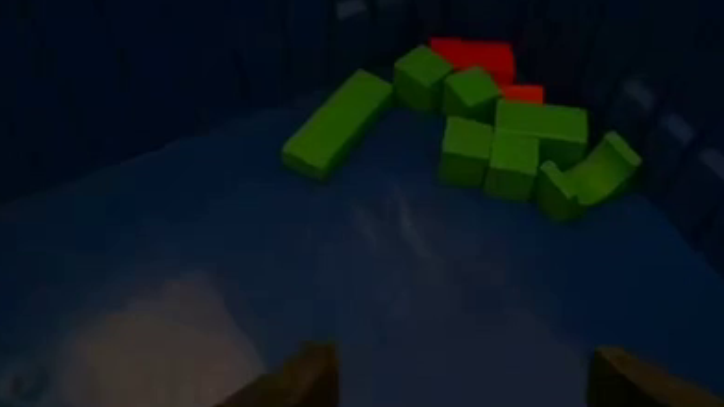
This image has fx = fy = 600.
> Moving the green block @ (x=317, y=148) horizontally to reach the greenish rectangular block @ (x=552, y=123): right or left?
right
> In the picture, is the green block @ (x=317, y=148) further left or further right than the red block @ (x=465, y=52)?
left
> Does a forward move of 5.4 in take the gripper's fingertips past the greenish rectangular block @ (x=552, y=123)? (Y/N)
N
